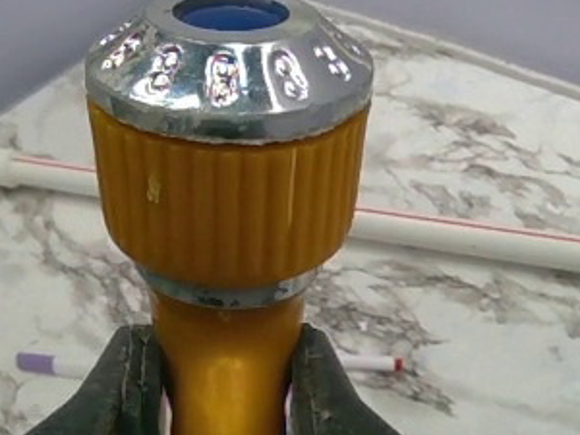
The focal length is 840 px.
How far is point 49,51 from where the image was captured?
0.91m

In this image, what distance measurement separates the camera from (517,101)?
74.1 cm

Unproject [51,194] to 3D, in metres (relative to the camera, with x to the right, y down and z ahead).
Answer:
(-0.210, -0.020, 0.730)

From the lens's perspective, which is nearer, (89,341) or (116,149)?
(116,149)

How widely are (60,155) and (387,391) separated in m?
0.40

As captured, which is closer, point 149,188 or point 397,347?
point 149,188

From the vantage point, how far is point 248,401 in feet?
0.41

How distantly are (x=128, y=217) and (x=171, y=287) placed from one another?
0.041 feet

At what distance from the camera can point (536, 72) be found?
76.5cm

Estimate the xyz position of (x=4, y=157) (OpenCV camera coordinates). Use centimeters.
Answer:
(-25.1, -5.2, 72.9)

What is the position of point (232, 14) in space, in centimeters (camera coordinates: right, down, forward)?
(-0.8, -2.7, 11.3)

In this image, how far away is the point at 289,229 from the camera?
4.29 inches

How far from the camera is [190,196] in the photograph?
0.10 m

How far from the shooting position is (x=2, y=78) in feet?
2.90

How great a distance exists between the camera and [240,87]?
0.329 feet

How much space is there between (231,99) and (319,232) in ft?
0.08

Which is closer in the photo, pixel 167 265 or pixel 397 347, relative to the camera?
pixel 167 265

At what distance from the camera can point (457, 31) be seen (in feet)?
2.66

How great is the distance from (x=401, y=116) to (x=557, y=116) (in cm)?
13.1

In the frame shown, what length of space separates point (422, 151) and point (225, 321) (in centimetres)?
60.3

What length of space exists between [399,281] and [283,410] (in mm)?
485
